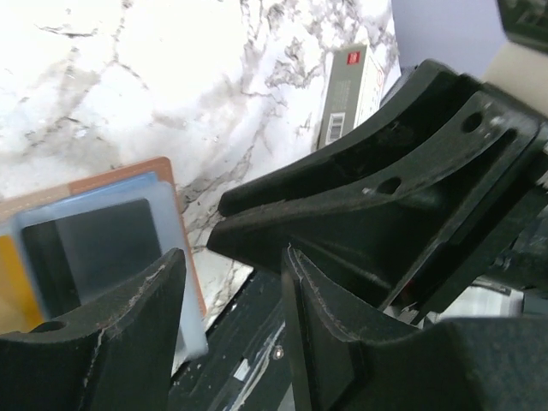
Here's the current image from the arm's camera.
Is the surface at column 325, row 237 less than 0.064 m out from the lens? no
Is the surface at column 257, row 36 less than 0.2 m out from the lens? no
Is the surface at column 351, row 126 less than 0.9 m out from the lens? yes
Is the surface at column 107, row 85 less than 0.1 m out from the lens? no
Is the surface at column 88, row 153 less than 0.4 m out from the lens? yes
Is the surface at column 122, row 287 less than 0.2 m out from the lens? yes
